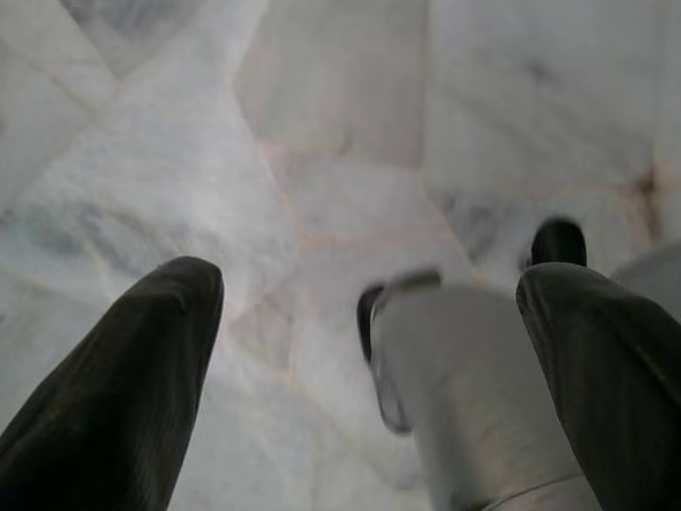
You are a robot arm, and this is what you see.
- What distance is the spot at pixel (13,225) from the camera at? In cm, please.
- 62.9 centimeters.
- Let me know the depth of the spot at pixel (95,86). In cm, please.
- 61.5 centimeters.
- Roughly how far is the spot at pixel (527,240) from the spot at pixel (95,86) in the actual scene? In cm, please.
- 59.9 centimeters.
